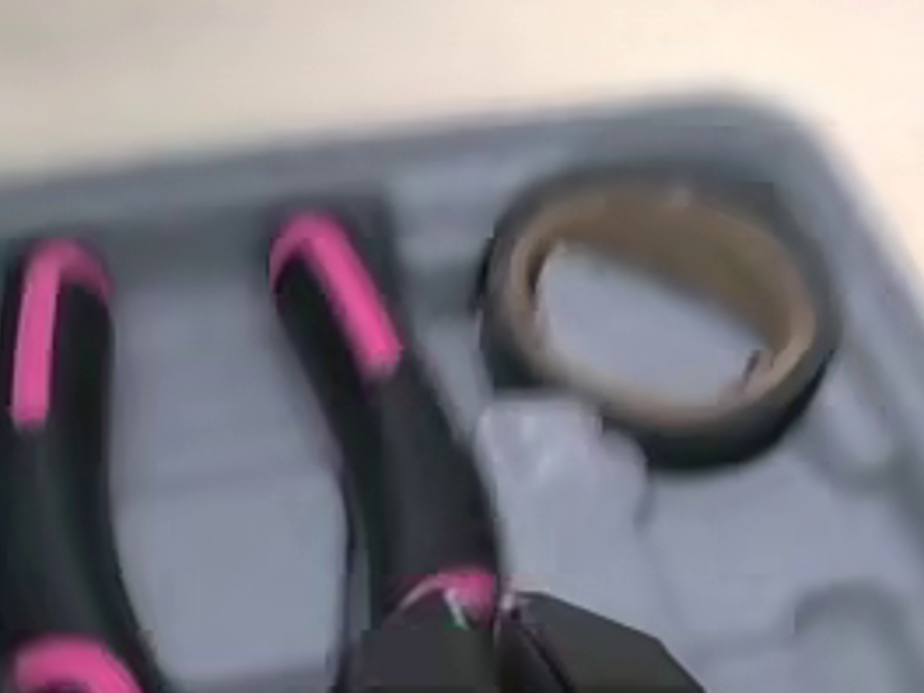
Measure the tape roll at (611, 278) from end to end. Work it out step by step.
True size ≈ 4.4 cm
Edge pixels: (502, 222), (816, 383)
Size in the image = √((816 − 502)² + (383 − 222)²) = 353 px
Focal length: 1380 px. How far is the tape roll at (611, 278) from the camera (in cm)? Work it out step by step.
Distance = focal length × true size / size in the image = 1380 × 4.4 / 353 = 17.2 cm
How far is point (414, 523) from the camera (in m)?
0.14
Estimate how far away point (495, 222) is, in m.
0.18
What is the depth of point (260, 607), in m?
0.15
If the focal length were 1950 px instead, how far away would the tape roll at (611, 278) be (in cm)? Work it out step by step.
Distance = focal length × true size / size in the image = 1950 × 4.4 / 353 = 24.3 cm
